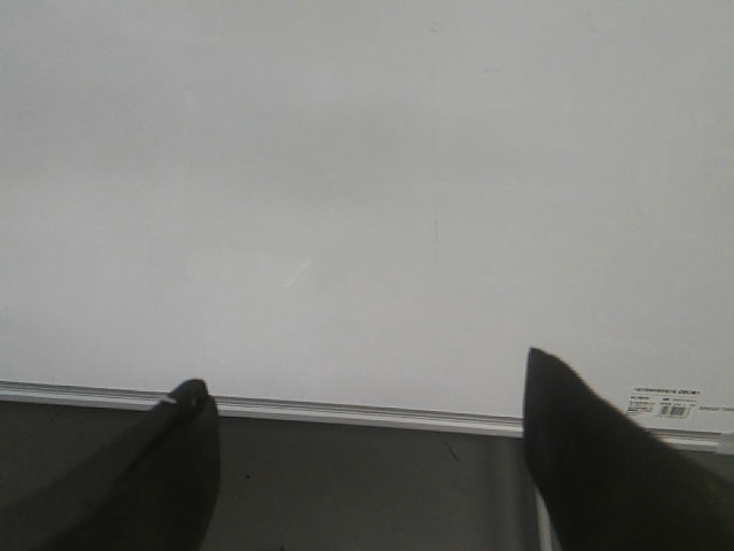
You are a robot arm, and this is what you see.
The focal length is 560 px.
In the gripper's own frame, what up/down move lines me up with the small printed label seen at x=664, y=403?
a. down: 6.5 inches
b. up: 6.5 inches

a

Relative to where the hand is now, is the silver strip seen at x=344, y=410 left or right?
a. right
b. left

b

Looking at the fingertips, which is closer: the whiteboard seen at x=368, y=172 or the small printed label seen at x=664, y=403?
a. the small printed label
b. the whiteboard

b

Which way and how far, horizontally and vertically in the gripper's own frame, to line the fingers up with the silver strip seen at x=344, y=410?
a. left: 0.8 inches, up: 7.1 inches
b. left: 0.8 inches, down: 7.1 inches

b

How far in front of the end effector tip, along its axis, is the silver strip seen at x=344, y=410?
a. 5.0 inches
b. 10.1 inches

b

